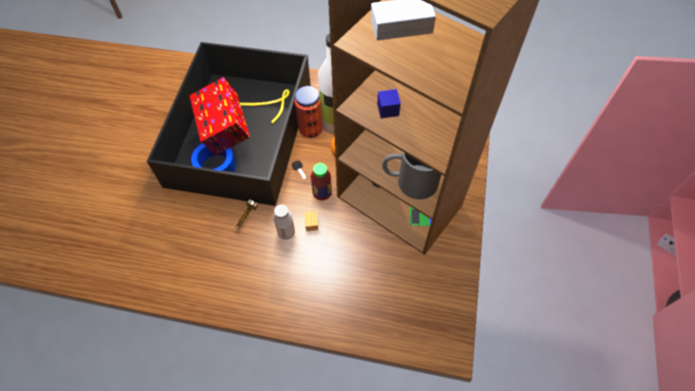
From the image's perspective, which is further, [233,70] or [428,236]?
[233,70]

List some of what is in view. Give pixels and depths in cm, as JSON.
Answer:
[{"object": "block", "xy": [402, 19], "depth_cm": 83.5}, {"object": "jar", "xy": [309, 112], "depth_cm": 128.9}, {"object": "box", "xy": [219, 116], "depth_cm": 125.3}, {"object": "bottle", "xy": [283, 223], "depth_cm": 116.8}]

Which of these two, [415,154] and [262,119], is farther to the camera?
[262,119]

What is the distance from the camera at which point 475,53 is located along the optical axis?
0.847 meters

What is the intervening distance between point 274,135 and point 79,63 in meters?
0.671

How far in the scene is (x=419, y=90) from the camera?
2.653 ft

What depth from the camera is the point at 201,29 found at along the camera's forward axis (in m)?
2.739

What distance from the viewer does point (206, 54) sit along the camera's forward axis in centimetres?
143.6

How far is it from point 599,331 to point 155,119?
1680mm

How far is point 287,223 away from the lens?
1.173m

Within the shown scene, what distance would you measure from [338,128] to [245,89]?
52.3cm

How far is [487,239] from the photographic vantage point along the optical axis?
6.914 feet

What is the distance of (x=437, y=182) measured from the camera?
1.060 meters

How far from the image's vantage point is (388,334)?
1120mm

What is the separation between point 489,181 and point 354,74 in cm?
140.4

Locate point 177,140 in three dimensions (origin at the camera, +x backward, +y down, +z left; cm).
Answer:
(-134.3, -14.2, 44.3)

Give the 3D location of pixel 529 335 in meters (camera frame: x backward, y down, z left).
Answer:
(-1.911, 0.506, -0.660)

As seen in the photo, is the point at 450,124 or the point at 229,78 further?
the point at 229,78
